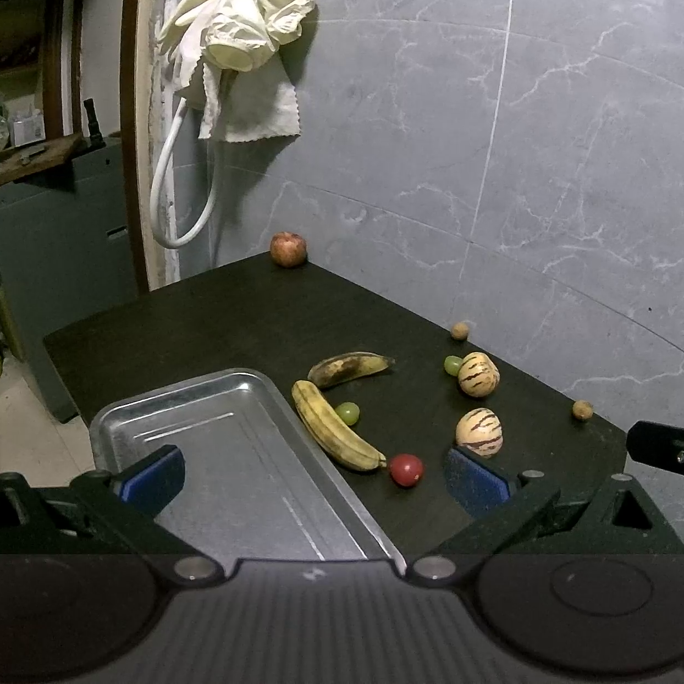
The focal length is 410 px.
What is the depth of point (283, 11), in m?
0.468
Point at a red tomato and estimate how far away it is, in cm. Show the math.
Position in the image: (407, 469)
Opposite edges: (392, 477), (422, 462)
Span in pixels = √((422 − 392)² + (477 − 462)²) = 34 px
Physical span ≈ 3.1 cm
Depth = focal length × physical span ÷ span in pixels = 410 × 3.1 ÷ 34 = 37.4 cm
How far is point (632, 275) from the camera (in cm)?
37.7
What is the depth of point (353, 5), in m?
0.449
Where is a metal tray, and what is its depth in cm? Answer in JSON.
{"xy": [263, 491], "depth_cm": 35.1}
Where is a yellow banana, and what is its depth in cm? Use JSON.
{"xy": [330, 431], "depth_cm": 37.5}
